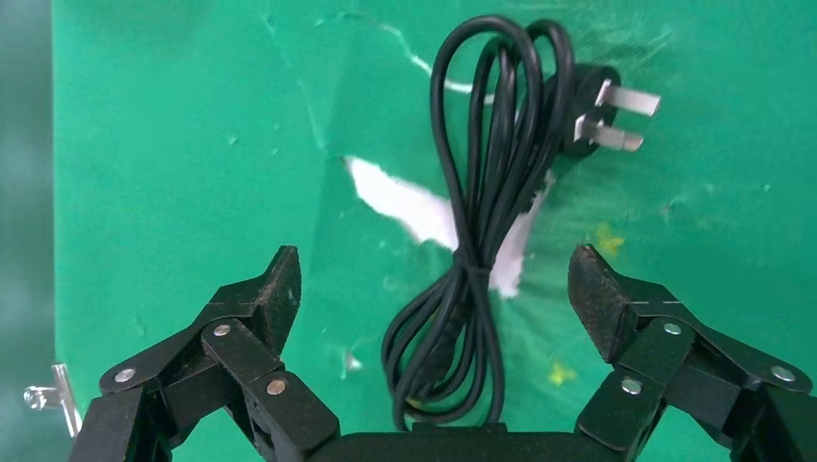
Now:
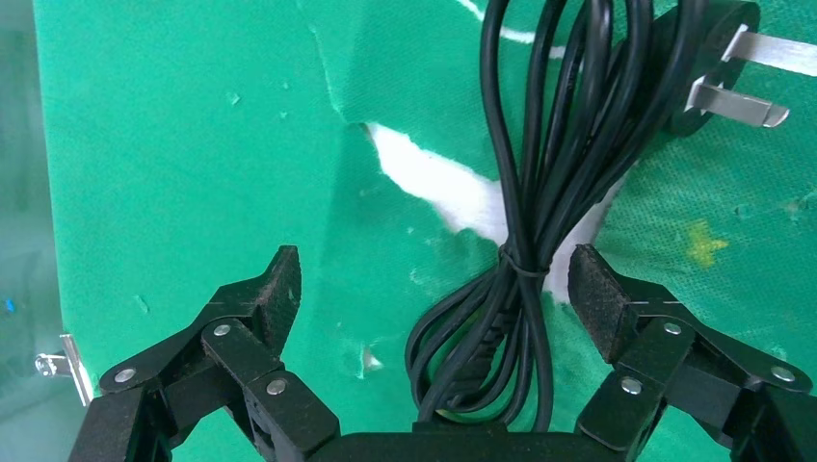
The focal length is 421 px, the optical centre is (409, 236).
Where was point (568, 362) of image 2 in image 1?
[516, 347]
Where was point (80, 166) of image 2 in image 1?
[85, 201]
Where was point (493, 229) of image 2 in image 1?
[448, 239]
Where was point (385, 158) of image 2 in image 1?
[360, 184]
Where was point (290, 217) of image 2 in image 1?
[280, 237]
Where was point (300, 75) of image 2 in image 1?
[289, 119]
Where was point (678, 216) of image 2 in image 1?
[587, 221]
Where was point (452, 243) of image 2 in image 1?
[416, 252]
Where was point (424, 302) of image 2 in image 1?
[395, 306]
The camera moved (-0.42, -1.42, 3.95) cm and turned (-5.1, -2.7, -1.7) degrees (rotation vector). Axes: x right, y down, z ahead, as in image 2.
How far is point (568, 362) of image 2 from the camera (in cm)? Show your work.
Match in image 1: (516, 347)
Lens distortion: small
With the camera's turn undone = (516, 347) rotated by (5.1, 2.7, 1.7) degrees = (532, 312)
Disparity in y = 312 - 362 = -50 px
Pixels from centre = 312 - 236 = 76 px
Depth = (focal length * move down - pixels from centre * move ahead) / disparity = (421 * (-1.42) - 76 * 3.95) / (-50) = (-597.82 - 300.2) / (-50) = -898.02 / (-50) = 18.0 cm
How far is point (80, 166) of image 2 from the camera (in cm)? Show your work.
Match in image 1: (85, 201)
Lens distortion: small
With the camera's turn undone = (85, 201) rotated by (5.1, 2.7, 1.7) degrees = (114, 156)
Disparity in x = 114 - 80 = 34 px
Pixels from centre = 114 - 409 = -295 px
Depth = (focal length * move right - pixels from centre * move ahead) / disparity = (421 * (-0.42) - (-295) * 3.95) / 34 = (-176.82 - (-1165.25)) / 34 = 988.43 / 34 = 29.1 cm
